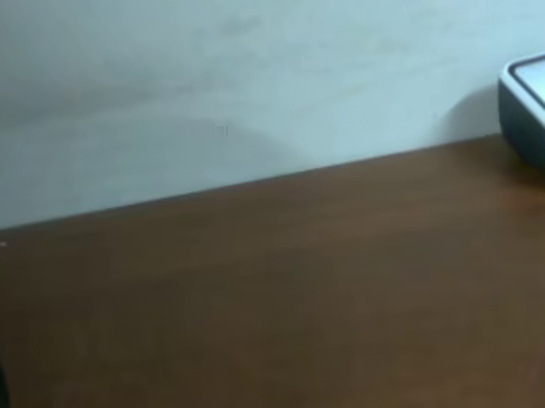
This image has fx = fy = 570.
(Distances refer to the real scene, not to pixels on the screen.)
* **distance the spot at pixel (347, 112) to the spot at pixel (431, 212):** 16 cm
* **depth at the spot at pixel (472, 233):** 48 cm
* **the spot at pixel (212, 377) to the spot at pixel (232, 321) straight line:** 6 cm
